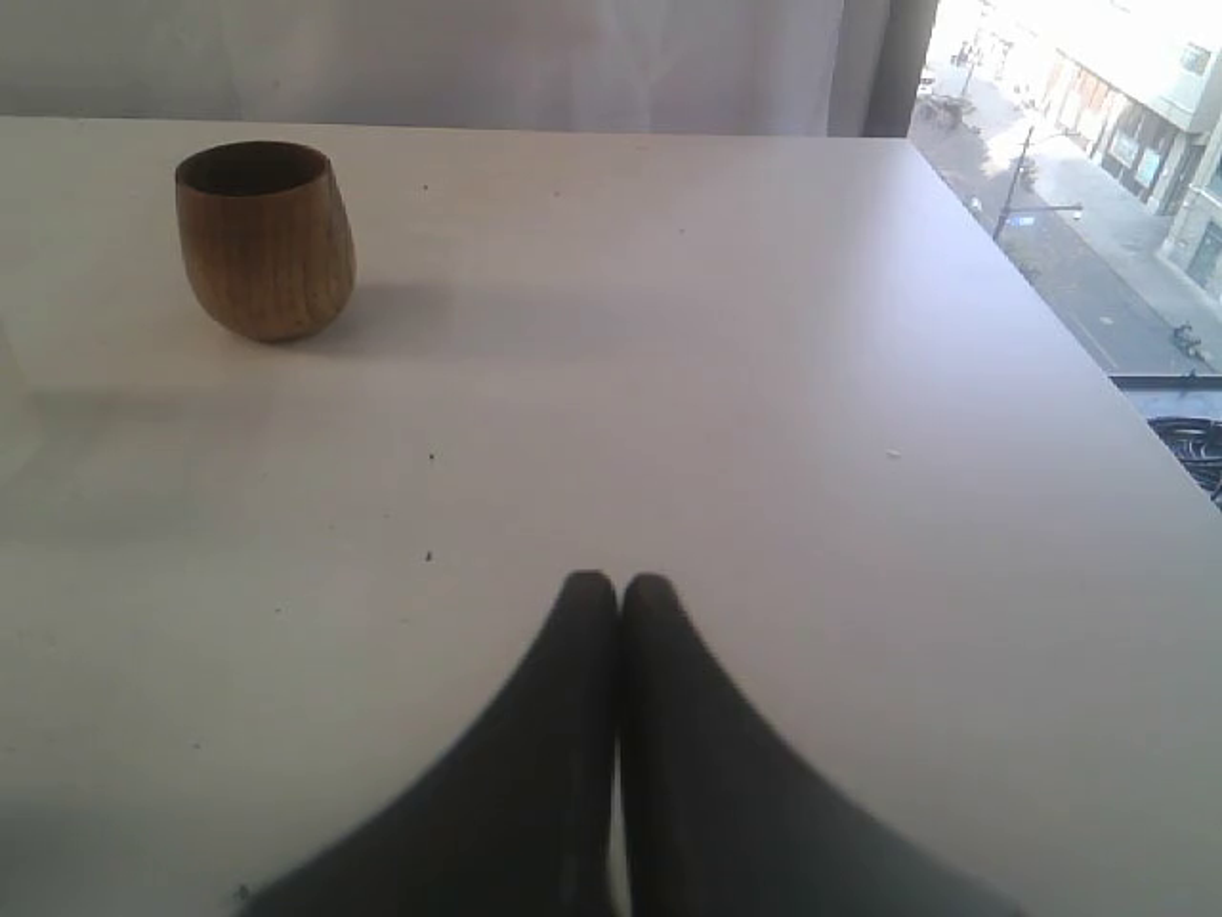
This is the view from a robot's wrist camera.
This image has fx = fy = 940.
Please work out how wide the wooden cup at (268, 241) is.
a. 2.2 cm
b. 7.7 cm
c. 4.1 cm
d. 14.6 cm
b.

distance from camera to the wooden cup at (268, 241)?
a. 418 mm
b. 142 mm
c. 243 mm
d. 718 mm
a.

